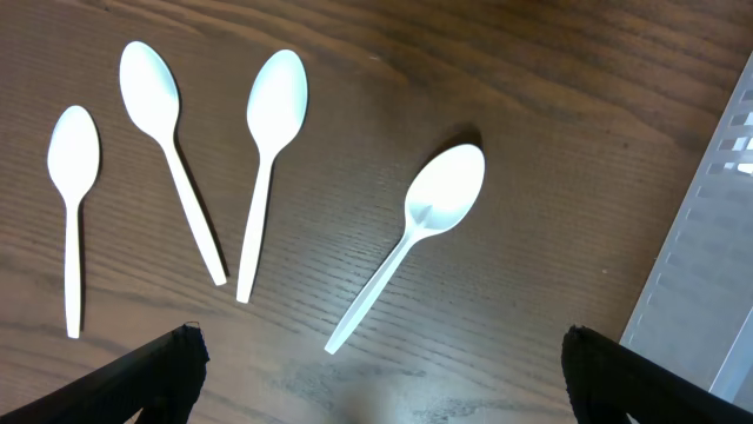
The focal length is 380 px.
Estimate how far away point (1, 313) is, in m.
0.291
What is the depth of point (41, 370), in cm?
29.6
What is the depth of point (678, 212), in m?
0.227
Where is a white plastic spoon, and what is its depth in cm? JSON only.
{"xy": [445, 187], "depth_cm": 22.8}
